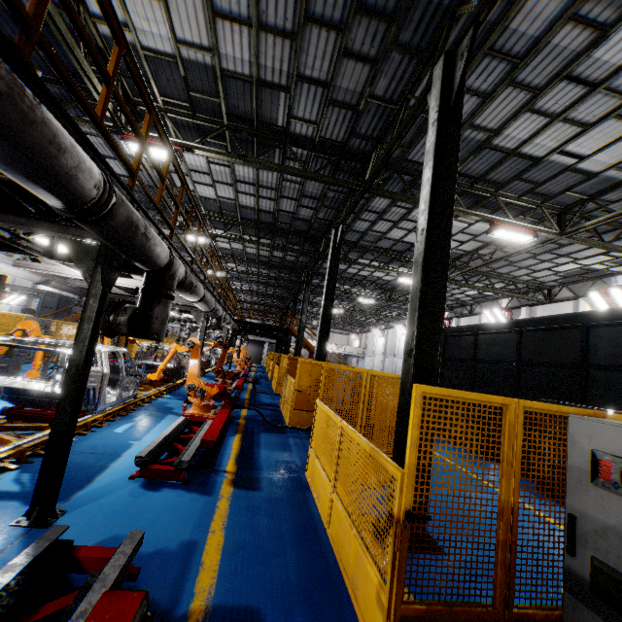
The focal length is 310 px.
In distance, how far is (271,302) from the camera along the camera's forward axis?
44656mm

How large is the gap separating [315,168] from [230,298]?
9.34 metres

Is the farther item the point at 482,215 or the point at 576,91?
the point at 482,215

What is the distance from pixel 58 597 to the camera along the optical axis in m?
2.48

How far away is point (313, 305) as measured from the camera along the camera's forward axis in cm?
4066

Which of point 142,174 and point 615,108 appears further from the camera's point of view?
point 142,174

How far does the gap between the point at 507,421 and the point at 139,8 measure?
33.3ft

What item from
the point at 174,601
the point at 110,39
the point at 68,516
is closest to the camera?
the point at 174,601

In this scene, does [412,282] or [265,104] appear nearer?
[412,282]

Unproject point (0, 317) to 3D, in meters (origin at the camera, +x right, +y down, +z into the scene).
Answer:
(-12.72, 0.26, 12.74)

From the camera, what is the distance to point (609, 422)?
236 cm

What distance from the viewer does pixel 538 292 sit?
21.0 meters

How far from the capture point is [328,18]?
6379 millimetres

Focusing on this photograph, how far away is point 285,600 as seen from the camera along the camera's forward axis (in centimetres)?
302

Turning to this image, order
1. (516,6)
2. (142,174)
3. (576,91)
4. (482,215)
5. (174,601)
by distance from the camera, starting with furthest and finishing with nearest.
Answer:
1. (142,174)
2. (482,215)
3. (576,91)
4. (516,6)
5. (174,601)

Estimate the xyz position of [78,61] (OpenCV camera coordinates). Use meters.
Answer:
(-5.19, -5.56, 6.94)

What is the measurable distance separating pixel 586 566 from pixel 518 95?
9148 mm

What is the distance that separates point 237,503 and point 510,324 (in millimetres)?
9725

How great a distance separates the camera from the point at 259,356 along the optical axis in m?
53.1

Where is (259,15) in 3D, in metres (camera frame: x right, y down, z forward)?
(-1.09, -6.19, 6.51)

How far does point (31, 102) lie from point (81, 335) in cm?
285

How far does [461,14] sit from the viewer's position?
558 cm

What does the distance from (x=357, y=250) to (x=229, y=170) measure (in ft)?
30.0
